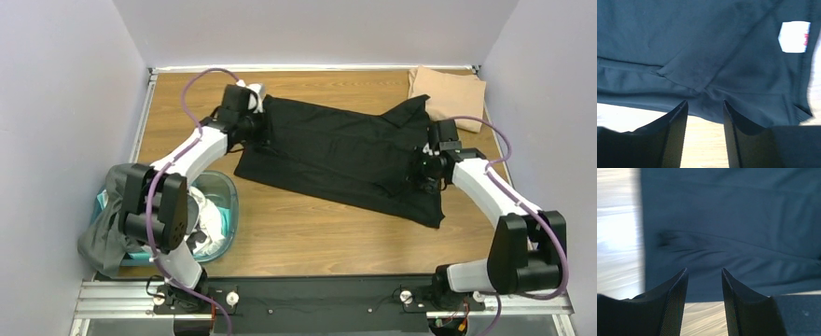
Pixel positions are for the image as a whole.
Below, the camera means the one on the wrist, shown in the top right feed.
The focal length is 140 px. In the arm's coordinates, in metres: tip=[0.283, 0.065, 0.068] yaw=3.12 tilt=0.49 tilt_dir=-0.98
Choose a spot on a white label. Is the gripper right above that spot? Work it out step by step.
White label: pixel (794, 36)
Spot straight below the gripper: (716, 81)
Offset right in the image: about 0.084 m
Offset up in the image: about 0.064 m
Image right, in the arm's axes = (cos(yaw), sin(yaw)) = (cos(3.12), sin(3.12)) = (-1.000, 0.022)
Image up, in the arm's axes = (-sin(yaw), cos(yaw)) = (-0.022, -1.000)
Move = offset right * image right + offset up * image up = 0.084 * (-1.000, 0.022) + 0.064 * (-0.022, -1.000) = (-0.085, -0.062) m
Goal = tip + move = (0.283, 0.065) + (-0.085, -0.062) = (0.198, 0.003) m
Distance to move = sqrt((-0.085)^2 + (-0.062)^2) = 0.105 m
Lined up (within 0.02 m)? 0.105 >= 0.02, so no
